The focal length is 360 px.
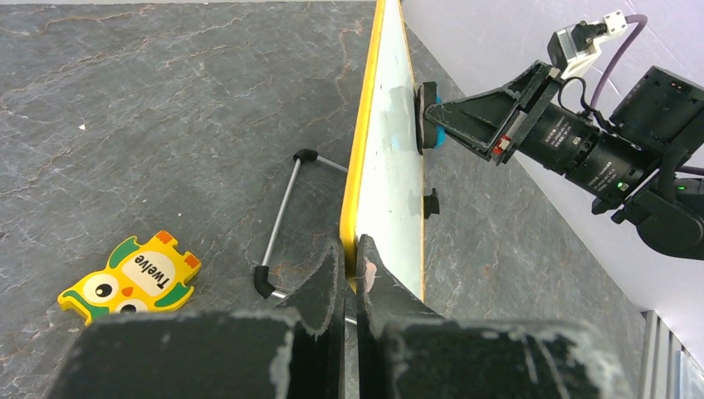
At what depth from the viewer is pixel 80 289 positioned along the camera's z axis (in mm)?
207

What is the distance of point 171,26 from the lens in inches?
14.03

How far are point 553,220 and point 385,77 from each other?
0.471 meters

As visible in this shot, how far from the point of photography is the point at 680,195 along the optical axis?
0.963ft

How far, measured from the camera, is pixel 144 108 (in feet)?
0.985

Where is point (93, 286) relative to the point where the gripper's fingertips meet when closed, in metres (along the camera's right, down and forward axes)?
(-0.154, 0.032, 0.061)

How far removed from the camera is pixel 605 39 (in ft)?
1.137

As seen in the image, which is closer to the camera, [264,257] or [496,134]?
[264,257]

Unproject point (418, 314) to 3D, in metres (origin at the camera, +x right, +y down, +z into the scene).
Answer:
(0.013, 0.024, 0.075)

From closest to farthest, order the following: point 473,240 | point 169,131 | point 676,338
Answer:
point 169,131
point 473,240
point 676,338

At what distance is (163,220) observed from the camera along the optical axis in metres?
0.266

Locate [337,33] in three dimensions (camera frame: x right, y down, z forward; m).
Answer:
(-0.029, -0.237, 0.507)

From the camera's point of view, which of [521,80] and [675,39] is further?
[675,39]

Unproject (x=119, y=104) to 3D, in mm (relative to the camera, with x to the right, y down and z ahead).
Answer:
(-195, -78, 290)

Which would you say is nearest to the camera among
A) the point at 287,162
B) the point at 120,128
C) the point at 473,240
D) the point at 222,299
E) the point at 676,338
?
the point at 222,299

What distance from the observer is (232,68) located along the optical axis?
371mm

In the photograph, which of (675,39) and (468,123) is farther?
(675,39)

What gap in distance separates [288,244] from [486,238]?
27.2 centimetres

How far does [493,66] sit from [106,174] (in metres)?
0.588

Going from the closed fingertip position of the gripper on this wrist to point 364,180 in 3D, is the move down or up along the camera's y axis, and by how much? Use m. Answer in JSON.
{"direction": "up", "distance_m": 0.027}

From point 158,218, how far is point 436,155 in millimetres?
347

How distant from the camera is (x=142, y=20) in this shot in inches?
13.47

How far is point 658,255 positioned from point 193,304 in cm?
67.4

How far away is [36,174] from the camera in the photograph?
238 millimetres

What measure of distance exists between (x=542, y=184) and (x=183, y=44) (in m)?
0.578

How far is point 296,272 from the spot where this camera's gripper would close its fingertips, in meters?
0.166

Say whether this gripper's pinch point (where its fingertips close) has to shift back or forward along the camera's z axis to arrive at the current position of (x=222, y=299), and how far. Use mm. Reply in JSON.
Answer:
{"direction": "forward", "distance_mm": 112}
